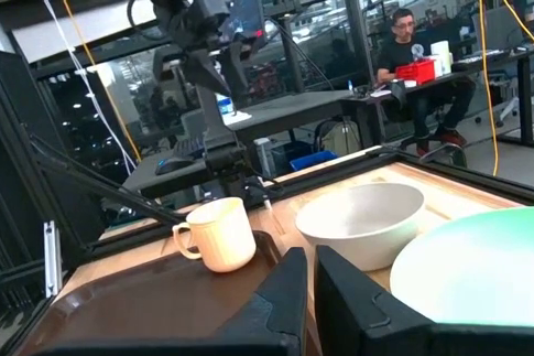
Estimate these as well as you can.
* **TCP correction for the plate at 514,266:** right: 25 centimetres, then down: 14 centimetres
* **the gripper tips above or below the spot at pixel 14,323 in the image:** above
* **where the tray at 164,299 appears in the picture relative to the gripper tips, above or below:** below
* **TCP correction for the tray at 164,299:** left: 17 centimetres, then down: 26 centimetres
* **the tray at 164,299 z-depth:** 51 centimetres
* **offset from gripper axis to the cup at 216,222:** left: 9 centimetres, then down: 15 centimetres
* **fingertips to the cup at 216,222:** 40 centimetres
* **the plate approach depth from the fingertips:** 23 centimetres
